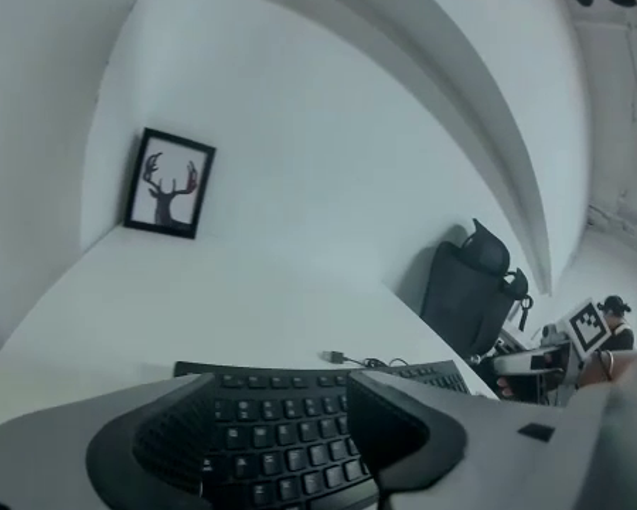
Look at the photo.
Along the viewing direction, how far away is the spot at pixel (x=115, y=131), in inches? 8.8
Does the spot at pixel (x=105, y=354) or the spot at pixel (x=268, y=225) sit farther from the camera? spot at pixel (x=268, y=225)
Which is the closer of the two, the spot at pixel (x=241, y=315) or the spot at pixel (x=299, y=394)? spot at pixel (x=299, y=394)
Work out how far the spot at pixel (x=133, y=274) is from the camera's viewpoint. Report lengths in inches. 9.0
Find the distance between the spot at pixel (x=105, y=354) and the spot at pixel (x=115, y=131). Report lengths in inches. 13.3
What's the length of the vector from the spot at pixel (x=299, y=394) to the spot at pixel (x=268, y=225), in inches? 16.4
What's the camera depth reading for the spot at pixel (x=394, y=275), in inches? 31.7
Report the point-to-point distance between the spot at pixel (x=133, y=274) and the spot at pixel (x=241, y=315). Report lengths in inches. 6.5
